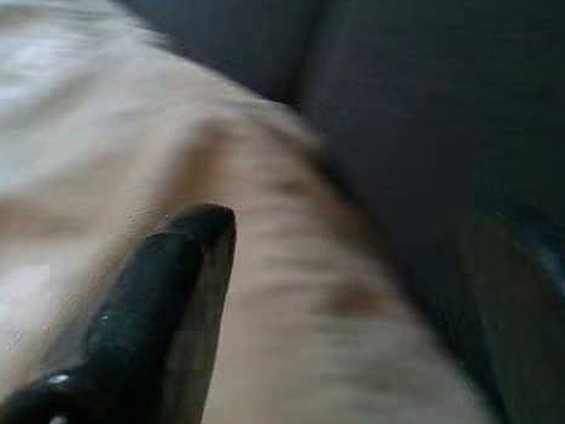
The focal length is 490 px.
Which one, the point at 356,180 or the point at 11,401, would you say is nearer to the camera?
the point at 11,401

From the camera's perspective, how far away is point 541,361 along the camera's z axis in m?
0.068

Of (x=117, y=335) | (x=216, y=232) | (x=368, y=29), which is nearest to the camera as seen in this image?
(x=117, y=335)

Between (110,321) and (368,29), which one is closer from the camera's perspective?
(110,321)

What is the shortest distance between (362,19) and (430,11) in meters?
0.044

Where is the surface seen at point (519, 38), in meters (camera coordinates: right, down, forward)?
(0.088, -0.064, 0.170)

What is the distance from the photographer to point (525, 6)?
0.166 m

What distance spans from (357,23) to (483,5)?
0.074 meters

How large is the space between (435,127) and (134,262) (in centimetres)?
16.8

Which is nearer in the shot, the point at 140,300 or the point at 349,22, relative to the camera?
the point at 140,300

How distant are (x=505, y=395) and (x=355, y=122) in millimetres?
184

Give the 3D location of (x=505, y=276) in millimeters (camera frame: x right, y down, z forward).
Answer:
(38, 11, 80)

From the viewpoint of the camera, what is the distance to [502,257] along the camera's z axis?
8.1cm

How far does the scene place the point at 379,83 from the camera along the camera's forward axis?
0.765 ft

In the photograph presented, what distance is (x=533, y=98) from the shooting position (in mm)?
170

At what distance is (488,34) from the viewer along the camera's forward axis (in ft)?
0.590

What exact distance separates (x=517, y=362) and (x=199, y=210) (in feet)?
0.201

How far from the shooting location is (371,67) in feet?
0.775

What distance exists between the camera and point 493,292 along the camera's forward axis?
87 millimetres

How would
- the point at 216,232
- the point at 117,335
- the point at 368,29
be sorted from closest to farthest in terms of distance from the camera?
the point at 117,335, the point at 216,232, the point at 368,29

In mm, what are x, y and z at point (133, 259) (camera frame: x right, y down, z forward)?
(-22, 7, 75)

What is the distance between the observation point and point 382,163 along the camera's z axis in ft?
0.777

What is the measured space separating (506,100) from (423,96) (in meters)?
0.041
